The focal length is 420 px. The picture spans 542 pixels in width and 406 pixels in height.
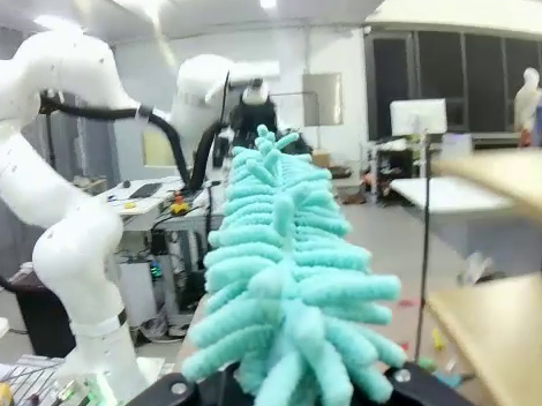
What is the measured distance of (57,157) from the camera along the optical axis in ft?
15.733

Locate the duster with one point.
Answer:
(284, 278)

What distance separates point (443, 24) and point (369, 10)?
1689 millimetres

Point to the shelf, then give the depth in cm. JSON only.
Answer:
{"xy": [537, 336], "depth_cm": 38.1}

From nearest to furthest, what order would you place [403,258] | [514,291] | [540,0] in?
[514,291] → [403,258] → [540,0]

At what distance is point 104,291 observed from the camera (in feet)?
2.351

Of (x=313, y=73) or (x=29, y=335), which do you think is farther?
(x=313, y=73)

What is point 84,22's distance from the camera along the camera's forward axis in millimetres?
4161

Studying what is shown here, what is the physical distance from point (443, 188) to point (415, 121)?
3296 millimetres

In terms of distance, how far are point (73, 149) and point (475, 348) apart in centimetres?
563.4

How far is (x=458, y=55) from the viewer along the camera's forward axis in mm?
5976

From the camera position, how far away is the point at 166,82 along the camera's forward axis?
18.180 feet

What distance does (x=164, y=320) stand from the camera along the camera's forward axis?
7.765ft

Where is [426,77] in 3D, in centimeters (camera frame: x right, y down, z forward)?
(246.1, -199.4, 608.7)

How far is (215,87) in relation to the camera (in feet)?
2.092

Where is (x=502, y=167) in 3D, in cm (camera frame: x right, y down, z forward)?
(24.3, -3.8, 38.9)

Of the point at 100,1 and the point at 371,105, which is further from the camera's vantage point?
the point at 371,105

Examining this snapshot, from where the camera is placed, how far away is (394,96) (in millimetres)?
6230

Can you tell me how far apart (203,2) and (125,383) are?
180.46 inches
